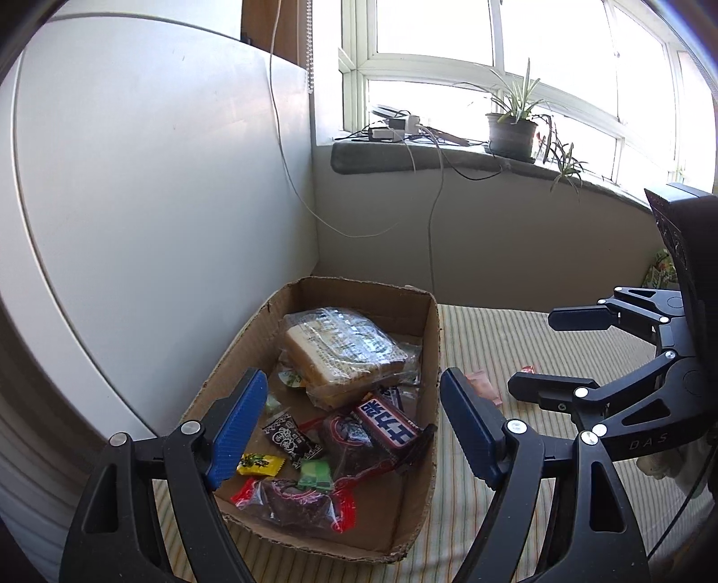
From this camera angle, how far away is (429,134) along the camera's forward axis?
0.57m

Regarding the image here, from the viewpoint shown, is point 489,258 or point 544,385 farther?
point 489,258

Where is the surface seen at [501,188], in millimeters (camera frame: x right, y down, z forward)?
(357, -263, 559)

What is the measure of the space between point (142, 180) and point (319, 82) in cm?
57.5

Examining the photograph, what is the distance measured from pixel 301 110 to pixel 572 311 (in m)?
0.60

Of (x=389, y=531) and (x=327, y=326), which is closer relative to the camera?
(x=389, y=531)

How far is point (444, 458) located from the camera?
196 millimetres

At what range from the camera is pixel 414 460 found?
0.16 metres

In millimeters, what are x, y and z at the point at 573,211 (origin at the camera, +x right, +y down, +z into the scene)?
(592, -230, 541)

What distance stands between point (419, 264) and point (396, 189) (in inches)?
8.04

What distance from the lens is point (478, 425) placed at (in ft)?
0.25

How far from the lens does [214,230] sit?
0.29 meters

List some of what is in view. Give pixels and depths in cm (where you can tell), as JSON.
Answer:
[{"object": "open corrugated cardboard box", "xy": [433, 341], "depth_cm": 24.6}, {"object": "dark blue chocolate bar wrapper", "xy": [386, 422], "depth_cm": 18.2}, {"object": "yellow candy", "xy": [260, 464], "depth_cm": 17.5}, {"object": "clear-wrapped square bread slice pack", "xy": [343, 354]}]

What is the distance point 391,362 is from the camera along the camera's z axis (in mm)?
221

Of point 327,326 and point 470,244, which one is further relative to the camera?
point 470,244

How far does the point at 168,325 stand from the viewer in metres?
0.23

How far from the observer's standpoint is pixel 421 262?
0.70m

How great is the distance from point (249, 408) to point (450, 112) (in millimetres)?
1464
